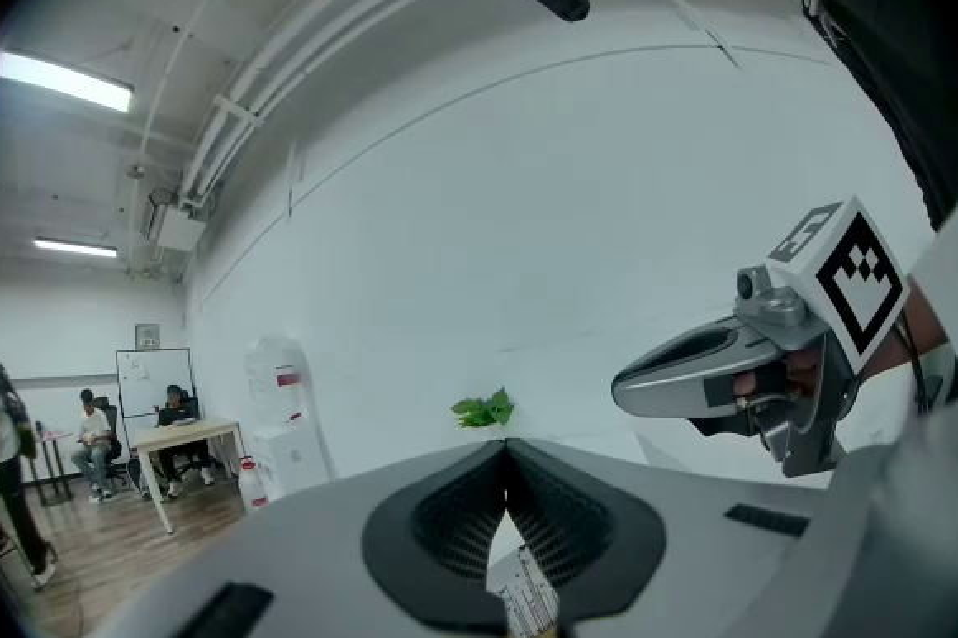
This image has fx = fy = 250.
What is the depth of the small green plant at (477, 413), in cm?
75.4
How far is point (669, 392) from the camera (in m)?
0.123
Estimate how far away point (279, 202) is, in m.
1.198
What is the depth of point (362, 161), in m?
0.972
